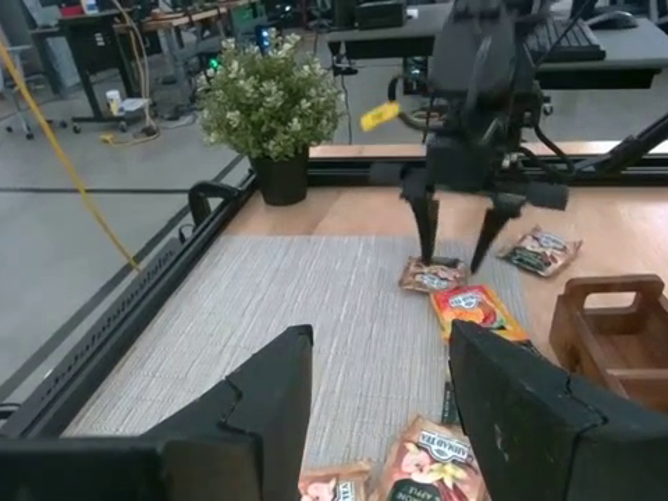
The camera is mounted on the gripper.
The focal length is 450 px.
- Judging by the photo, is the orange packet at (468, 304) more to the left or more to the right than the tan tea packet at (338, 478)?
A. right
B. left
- A. right
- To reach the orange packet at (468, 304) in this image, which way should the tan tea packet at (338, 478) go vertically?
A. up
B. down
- A. up
